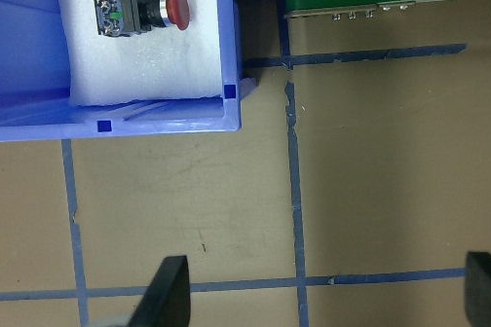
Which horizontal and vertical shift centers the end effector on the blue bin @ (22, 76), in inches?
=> 9.6 left; 2.2 up
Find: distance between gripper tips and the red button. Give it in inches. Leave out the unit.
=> 12.3
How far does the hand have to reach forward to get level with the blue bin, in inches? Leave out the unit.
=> 9.5
